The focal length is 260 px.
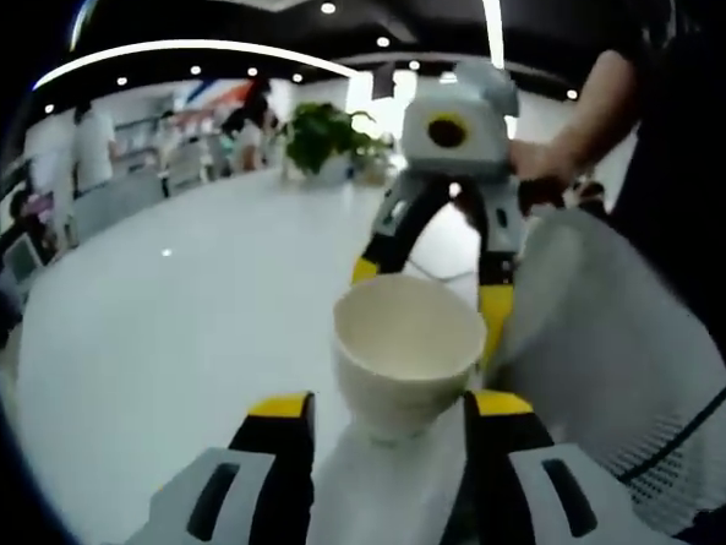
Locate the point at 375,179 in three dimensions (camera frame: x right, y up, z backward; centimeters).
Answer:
(3.9, 32.5, -87.2)

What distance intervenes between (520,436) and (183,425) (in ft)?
0.77

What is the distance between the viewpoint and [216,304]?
29.1 cm

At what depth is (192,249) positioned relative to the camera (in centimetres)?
42.9

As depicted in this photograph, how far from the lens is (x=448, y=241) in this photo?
1.561 ft

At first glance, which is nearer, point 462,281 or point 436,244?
point 462,281

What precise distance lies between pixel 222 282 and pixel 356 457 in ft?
0.96

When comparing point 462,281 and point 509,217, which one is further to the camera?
point 462,281

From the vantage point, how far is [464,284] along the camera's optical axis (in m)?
0.34

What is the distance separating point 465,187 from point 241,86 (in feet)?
20.05

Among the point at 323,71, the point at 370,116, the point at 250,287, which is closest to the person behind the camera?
the point at 250,287

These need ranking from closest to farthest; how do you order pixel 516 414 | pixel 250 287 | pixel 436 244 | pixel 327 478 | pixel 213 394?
pixel 516 414, pixel 327 478, pixel 213 394, pixel 250 287, pixel 436 244

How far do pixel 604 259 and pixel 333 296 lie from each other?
1.044ft

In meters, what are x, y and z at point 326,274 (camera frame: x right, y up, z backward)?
(-0.050, -0.003, -0.357)

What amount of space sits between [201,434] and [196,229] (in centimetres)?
50.9

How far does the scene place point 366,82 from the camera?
465.3 centimetres

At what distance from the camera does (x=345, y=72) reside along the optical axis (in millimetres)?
4532

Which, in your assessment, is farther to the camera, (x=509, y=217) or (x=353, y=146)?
(x=353, y=146)

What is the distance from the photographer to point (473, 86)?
0.13m

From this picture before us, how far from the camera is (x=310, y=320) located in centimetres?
27.6

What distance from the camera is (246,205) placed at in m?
0.67

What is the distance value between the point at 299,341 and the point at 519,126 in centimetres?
569.7

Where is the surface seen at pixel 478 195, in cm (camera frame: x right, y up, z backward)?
(8.4, 5.8, -17.4)
